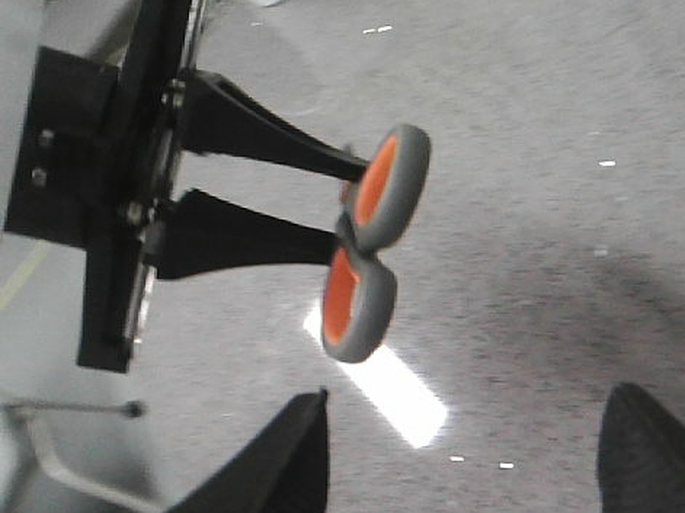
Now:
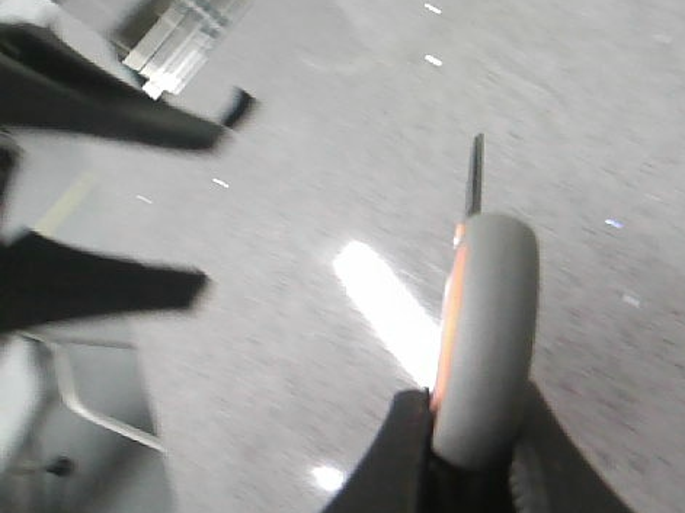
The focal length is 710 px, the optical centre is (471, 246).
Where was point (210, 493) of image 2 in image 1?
hidden
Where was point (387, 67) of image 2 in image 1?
[343, 90]
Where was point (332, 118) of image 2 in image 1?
hidden
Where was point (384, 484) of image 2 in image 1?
on the gripper
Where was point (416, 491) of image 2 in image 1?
on the gripper
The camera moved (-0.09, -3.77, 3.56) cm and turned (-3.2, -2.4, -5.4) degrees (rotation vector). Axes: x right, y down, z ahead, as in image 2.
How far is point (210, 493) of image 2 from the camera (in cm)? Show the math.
Same point in image 1: hidden, so can't triangulate
Depth ~ 53.5 cm
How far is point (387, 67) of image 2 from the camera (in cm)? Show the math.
Same point in image 1: (343, 90)
Lens distortion: small
With the camera's turn undone = (343, 90) rotated by (3.2, 2.4, 5.4) degrees = (389, 39)
Parallax in y = 39 - 67 = -28 px
Pixels from centre = 39 - 246 = -207 px
Depth = (focal length * move down - pixels from centre * move ahead) / parallax = (710 * (-3.77) - (-207) * 3.56) / (-28) = (-2676.7 - (-736.92)) / (-28) = -1939.78 / (-28) = 69.3 cm
